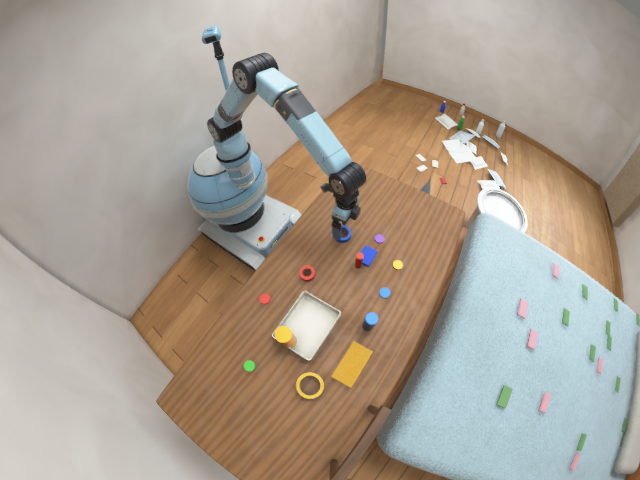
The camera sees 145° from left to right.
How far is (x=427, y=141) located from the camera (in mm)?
2540

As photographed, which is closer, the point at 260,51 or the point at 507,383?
the point at 507,383

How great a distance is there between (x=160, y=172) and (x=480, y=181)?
2779 mm

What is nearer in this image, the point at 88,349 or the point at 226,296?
the point at 88,349

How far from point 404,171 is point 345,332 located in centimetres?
192.8

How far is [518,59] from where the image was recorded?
192.4 cm

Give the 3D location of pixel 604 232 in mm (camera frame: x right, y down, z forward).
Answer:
(3670, -97, 1763)

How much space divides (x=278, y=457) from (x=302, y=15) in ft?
9.190

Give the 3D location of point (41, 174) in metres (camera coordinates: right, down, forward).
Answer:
(-1.364, -0.321, 0.663)

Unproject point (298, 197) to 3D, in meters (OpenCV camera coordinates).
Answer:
(-0.182, -0.361, 2.125)

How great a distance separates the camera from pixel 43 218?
746 mm

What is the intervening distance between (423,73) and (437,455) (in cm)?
414.9

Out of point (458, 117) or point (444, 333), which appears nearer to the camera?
point (444, 333)

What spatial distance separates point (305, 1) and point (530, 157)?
10.692 feet

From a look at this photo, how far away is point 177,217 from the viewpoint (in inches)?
65.82

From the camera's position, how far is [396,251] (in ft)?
2.923

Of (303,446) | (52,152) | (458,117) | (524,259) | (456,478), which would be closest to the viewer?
(303,446)

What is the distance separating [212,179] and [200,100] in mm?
617

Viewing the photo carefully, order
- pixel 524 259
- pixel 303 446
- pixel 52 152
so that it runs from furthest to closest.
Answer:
1. pixel 524 259
2. pixel 52 152
3. pixel 303 446

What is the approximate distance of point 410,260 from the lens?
868 mm

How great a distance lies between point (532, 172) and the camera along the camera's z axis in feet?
7.520

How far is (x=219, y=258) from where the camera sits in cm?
183.1

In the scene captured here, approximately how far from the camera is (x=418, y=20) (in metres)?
2.326
